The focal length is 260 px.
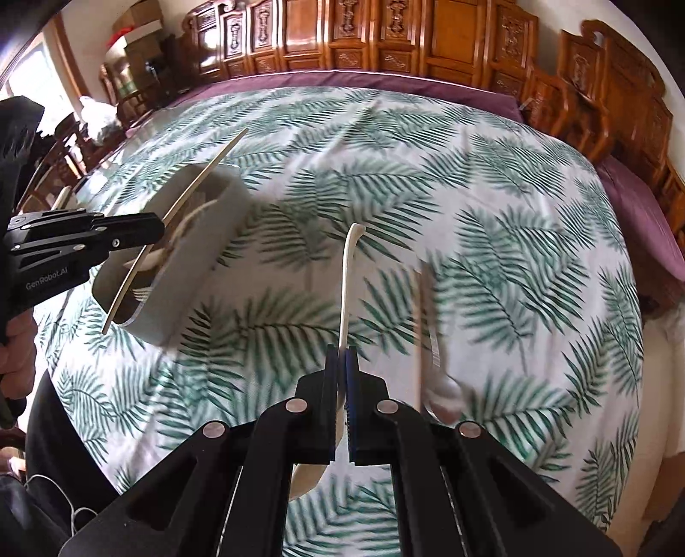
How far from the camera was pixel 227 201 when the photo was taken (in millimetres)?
239

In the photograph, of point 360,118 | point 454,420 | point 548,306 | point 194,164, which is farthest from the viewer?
point 360,118

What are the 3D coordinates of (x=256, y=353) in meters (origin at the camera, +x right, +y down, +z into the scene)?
(-0.070, 0.053, 0.208)

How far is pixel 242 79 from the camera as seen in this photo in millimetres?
1022

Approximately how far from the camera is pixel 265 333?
0.216 metres

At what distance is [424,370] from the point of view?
0.189 metres

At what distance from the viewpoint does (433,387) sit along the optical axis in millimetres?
182

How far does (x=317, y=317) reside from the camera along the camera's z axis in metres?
0.219

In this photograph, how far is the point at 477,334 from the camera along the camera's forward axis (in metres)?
0.197

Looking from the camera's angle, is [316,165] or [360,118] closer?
[316,165]

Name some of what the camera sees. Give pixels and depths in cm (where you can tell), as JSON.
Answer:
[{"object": "metal spoon", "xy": [443, 396], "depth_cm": 17.7}, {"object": "white spoon", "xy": [347, 274]}]

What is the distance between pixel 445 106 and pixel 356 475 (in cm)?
59.0

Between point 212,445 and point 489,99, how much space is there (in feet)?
3.670

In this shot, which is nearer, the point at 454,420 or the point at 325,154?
the point at 454,420

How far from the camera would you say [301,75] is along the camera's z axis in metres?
0.882

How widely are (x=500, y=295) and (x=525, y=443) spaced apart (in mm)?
136

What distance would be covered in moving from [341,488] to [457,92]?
109.2 cm

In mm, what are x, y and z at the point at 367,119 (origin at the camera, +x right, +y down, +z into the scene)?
(44, -286, 378)
